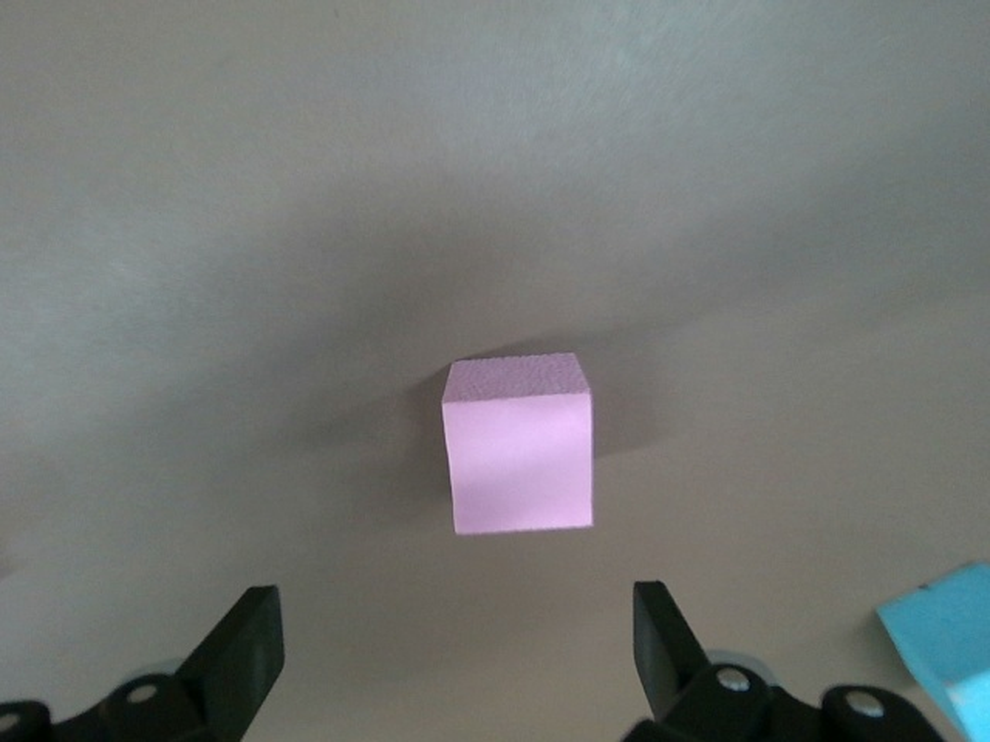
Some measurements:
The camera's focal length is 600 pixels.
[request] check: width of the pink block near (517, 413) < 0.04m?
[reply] no
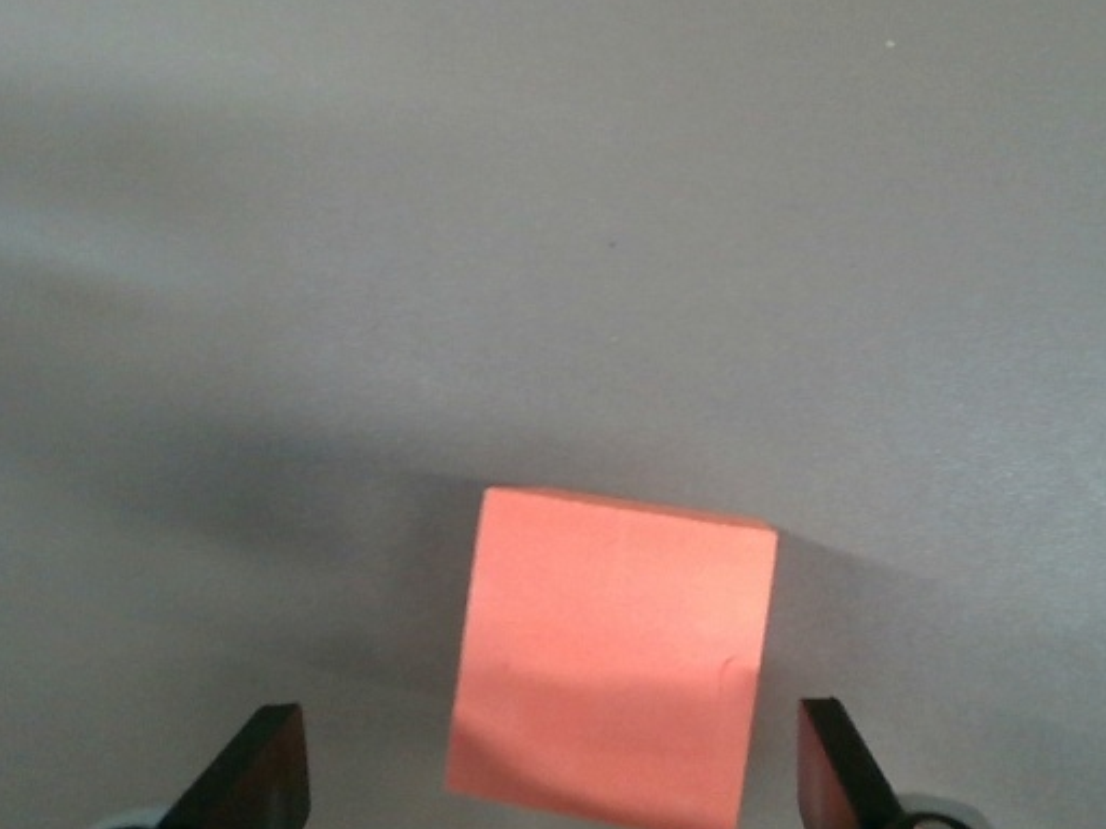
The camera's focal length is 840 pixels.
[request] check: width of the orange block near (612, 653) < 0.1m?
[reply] yes
